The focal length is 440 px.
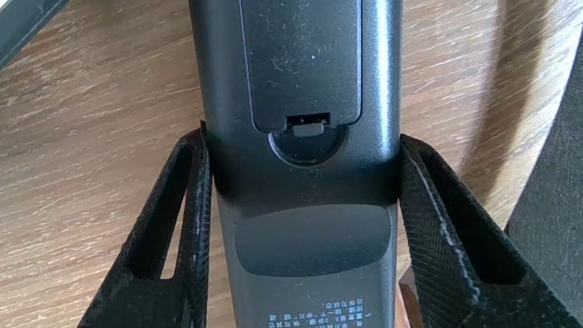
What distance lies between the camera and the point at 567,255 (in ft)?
1.92

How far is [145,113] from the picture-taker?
0.395ft

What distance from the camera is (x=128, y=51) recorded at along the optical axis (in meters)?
0.11

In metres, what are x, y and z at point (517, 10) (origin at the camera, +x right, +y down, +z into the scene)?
(0.058, -0.040, 0.117)

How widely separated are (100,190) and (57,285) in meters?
0.04

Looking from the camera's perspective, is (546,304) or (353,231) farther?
(353,231)

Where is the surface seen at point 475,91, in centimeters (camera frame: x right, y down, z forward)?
(5.1, -2.1, 12.6)

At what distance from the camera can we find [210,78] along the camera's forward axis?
10.1 cm

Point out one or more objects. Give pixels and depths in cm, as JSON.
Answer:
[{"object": "remote control", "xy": [303, 30], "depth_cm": 9.5}]

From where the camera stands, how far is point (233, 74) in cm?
9.8

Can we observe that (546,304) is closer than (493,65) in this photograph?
Yes

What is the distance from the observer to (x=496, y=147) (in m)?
0.14

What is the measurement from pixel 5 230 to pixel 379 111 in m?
0.12

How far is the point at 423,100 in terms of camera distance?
12.7cm

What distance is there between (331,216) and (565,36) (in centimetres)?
7.8

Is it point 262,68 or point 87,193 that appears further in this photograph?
point 87,193

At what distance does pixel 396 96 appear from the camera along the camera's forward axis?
0.11m

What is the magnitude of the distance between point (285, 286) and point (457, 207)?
0.05m
